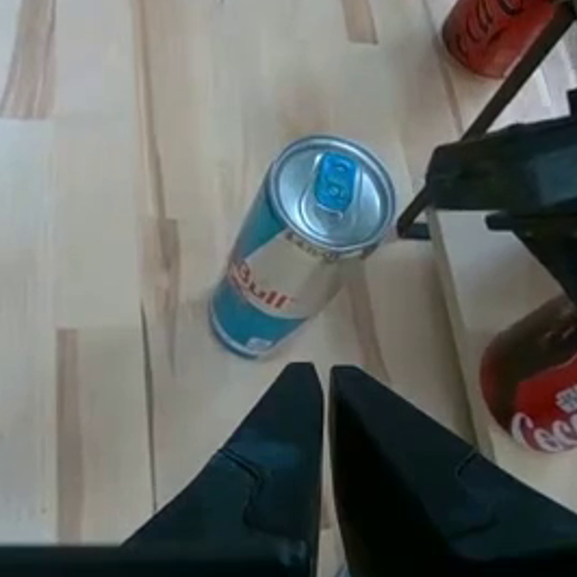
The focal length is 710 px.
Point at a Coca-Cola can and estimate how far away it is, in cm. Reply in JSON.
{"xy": [562, 395], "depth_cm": 30.2}
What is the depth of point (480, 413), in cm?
35.3
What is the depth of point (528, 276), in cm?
39.1
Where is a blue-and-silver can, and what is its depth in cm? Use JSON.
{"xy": [322, 213], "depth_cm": 26.8}
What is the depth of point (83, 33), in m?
0.441
